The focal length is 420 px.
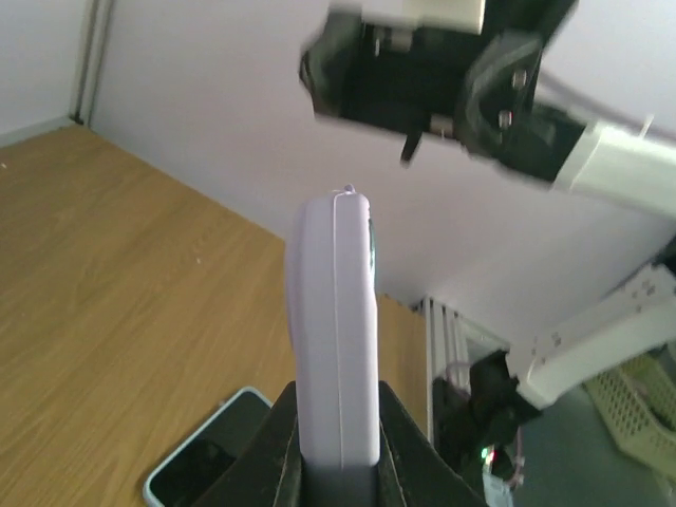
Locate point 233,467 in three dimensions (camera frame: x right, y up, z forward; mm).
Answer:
(-16, -32, 63)

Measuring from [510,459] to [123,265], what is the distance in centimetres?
56.7

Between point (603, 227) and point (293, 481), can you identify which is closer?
point (293, 481)

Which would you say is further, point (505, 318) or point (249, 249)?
point (505, 318)

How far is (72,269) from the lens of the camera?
47.9cm

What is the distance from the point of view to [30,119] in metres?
0.645

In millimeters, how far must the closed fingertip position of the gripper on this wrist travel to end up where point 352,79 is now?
225

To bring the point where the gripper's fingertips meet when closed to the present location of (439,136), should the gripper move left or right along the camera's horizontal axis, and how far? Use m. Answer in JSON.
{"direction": "right", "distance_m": 0.066}

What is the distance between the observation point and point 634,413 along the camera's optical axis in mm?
753

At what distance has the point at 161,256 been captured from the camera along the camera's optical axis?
0.564 metres

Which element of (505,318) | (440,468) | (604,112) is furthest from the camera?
(505,318)

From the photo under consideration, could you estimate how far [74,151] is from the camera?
2.080ft

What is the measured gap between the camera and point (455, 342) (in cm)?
76.1

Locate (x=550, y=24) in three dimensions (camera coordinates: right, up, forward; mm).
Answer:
(151, 164, 288)

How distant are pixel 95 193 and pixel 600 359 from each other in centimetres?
67.7

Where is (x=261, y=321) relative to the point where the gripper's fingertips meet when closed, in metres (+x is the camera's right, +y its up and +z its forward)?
(-0.103, -0.053, 0.472)

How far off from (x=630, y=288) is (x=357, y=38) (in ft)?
1.264

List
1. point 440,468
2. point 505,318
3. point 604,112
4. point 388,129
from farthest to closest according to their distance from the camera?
1. point 505,318
2. point 604,112
3. point 388,129
4. point 440,468

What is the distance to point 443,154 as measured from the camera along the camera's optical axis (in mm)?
682

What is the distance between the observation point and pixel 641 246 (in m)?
0.709

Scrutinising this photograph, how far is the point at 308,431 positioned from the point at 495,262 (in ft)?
2.524

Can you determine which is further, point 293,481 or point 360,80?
point 360,80

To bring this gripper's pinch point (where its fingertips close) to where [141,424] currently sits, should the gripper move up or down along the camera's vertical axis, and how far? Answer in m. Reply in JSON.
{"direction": "down", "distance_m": 0.125}

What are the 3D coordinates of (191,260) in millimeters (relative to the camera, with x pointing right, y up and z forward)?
(-205, -4, 586)

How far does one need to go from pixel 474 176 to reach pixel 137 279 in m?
0.536

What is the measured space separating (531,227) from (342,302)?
2.459ft

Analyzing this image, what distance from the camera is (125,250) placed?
0.539 m
